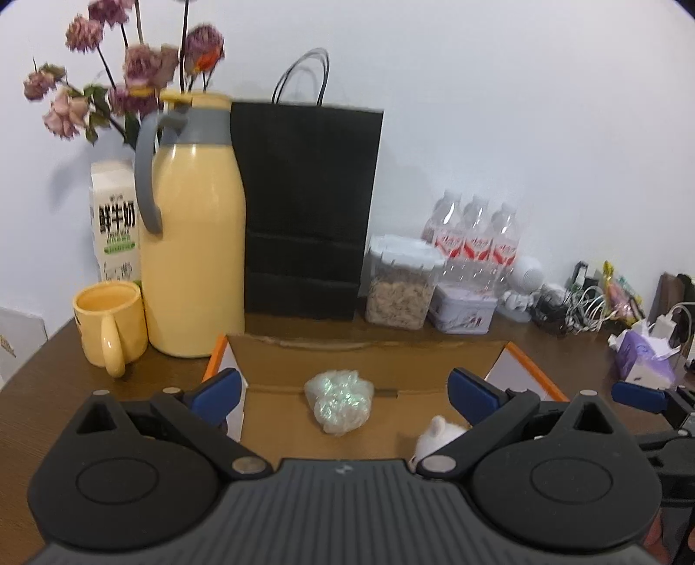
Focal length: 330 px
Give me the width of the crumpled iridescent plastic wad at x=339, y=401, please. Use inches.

2.5 inches

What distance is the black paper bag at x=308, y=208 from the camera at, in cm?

45.8 centimetres

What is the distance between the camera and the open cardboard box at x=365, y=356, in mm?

333 millimetres

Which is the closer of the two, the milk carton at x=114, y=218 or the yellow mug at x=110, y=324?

The yellow mug

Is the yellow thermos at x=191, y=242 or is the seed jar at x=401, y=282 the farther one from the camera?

The seed jar

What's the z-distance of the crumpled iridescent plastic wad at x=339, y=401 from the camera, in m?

0.277 metres

